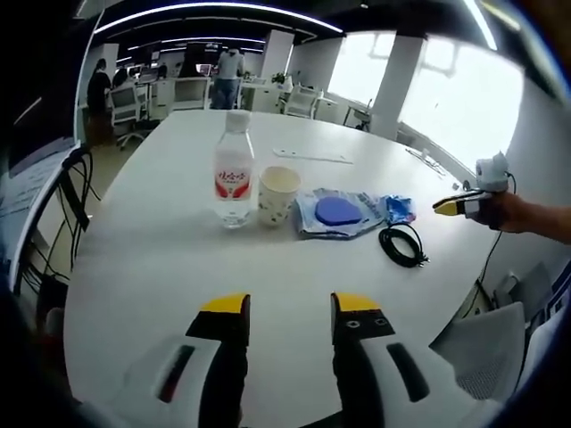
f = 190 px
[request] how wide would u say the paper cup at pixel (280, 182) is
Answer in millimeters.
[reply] 52 mm
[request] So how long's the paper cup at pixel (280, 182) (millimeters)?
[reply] 100 mm
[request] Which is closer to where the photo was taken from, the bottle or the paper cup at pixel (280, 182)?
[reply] the bottle
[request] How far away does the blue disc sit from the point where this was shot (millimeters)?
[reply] 361 mm
